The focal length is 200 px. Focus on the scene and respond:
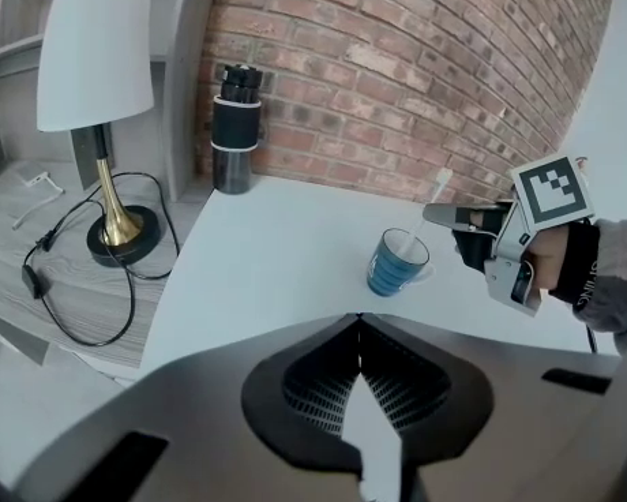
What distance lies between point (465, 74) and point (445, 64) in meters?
0.075

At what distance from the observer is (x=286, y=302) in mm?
300

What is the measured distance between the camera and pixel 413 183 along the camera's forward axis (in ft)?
1.861

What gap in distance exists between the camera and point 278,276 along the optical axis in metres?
0.325

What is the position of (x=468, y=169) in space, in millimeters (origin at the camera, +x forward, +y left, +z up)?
(537, -522, 268)

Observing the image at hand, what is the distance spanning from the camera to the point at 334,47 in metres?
0.306

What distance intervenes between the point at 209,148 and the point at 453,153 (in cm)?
69.4

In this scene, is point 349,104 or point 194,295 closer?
point 194,295

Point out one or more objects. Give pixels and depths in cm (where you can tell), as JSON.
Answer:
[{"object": "blue cup", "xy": [397, 263], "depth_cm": 25.7}, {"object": "dark flask", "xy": [235, 127], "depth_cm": 32.3}, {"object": "toothbrush", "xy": [436, 191]}, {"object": "white shade", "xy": [93, 40]}]

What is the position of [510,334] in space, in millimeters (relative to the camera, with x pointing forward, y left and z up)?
(308, -401, -201)

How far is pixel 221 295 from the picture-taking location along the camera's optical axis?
11.17 inches

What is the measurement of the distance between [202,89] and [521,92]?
92.1cm

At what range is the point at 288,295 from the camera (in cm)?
30.8

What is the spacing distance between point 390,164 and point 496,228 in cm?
42.7

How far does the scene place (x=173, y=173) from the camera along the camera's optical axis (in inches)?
14.41

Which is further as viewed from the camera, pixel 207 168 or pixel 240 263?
pixel 207 168

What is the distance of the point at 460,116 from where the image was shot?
1.339 ft

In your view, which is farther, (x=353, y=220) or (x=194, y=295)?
(x=353, y=220)
